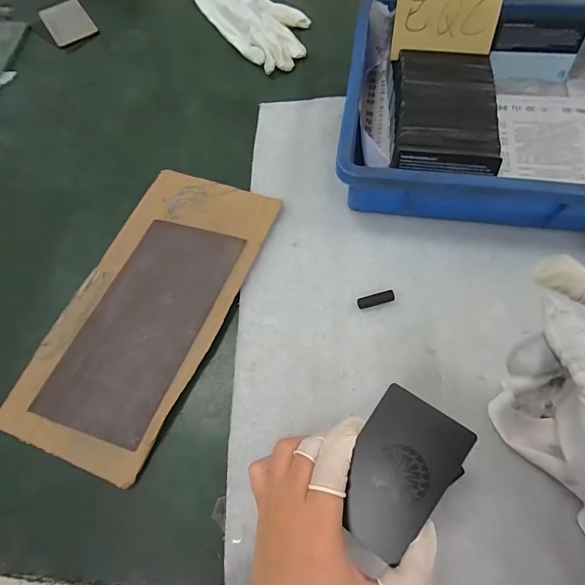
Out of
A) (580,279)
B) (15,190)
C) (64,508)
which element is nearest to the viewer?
(580,279)

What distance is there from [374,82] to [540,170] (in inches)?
7.92

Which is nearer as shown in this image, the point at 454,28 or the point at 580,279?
the point at 580,279

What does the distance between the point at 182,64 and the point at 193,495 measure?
0.487 m

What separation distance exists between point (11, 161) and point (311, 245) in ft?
1.164

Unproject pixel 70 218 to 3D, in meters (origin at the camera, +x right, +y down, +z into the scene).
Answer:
(-0.229, -0.075, 0.388)

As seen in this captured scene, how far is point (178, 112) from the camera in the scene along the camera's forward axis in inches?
17.48

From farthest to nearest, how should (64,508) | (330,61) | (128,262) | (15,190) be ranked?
(330,61) > (15,190) > (128,262) > (64,508)

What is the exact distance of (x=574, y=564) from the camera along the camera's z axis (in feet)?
0.769

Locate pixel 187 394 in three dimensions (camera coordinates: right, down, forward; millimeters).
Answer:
(-85, 83, 294)

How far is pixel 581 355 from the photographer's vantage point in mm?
202

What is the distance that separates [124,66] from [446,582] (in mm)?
616

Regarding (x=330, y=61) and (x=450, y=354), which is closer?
(x=450, y=354)

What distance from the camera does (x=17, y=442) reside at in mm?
281

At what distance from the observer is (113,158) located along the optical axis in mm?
420

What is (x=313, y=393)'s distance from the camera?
0.949ft

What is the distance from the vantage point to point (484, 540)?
24.2 centimetres

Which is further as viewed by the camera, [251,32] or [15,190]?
[251,32]

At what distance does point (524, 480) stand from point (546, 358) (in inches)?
4.13

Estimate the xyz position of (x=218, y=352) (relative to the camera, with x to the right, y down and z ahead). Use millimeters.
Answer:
(-63, 52, 311)

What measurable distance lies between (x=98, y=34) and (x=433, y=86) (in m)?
0.439

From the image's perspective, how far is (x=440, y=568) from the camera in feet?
0.765

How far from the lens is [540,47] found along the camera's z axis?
1.311ft
